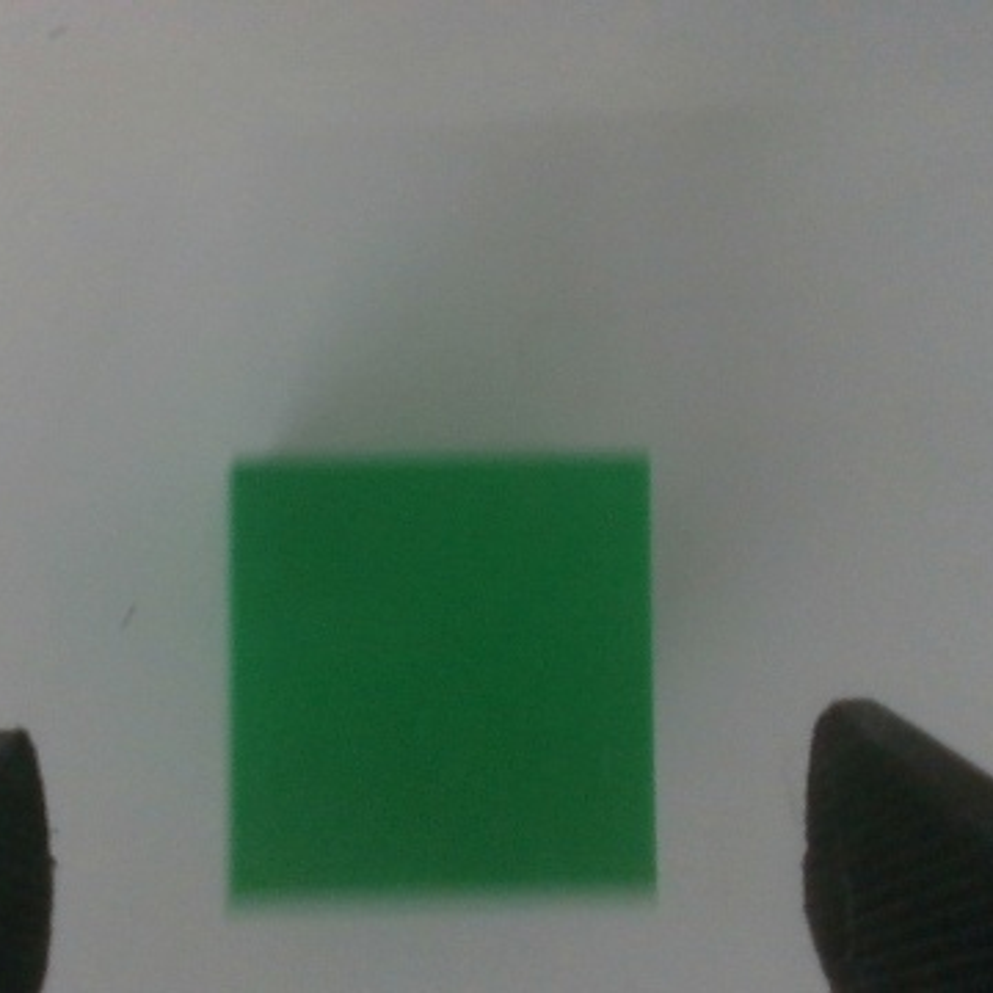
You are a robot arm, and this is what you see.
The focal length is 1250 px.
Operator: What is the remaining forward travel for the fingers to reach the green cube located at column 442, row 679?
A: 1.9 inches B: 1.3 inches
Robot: B
